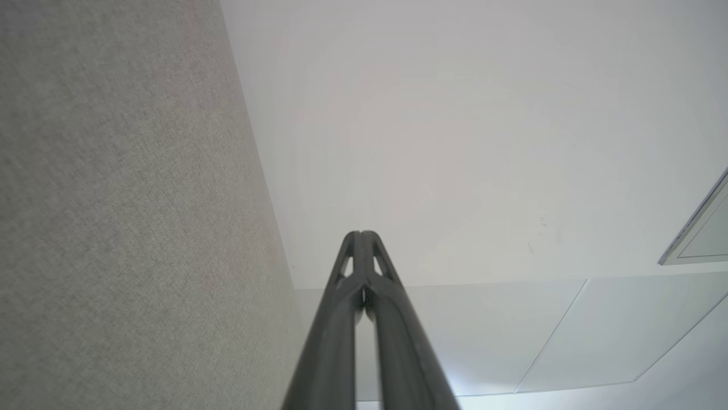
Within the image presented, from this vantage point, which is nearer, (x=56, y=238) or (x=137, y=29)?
(x=56, y=238)

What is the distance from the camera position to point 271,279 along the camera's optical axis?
436mm

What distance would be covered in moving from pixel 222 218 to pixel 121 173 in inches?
4.93

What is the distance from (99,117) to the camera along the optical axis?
0.508 feet

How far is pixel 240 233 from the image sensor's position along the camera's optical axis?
1.084 feet

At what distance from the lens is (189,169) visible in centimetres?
23.6

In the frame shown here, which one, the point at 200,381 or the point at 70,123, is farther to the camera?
the point at 200,381

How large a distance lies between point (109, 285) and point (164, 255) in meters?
0.046

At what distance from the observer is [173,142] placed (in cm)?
21.8

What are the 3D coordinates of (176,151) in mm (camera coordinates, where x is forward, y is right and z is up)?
(221, -152, 35)

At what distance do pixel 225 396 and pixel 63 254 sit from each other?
23.2 centimetres

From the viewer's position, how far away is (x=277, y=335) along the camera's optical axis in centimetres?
45.8

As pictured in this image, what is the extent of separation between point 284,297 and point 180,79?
39.5 cm

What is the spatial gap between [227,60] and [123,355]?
1.005 feet

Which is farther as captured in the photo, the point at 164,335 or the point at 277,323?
the point at 277,323

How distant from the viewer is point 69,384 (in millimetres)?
132

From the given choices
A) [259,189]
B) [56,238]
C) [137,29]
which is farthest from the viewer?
[259,189]

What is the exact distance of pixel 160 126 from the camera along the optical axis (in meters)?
0.204

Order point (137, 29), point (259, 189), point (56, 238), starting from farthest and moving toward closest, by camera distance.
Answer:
point (259, 189)
point (137, 29)
point (56, 238)

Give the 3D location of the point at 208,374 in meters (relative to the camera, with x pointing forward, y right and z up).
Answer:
(0.250, -0.144, -0.167)

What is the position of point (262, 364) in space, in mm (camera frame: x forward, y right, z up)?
(382, -142, -238)

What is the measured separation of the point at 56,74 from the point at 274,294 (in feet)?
1.282

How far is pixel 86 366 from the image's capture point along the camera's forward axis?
14.1 centimetres
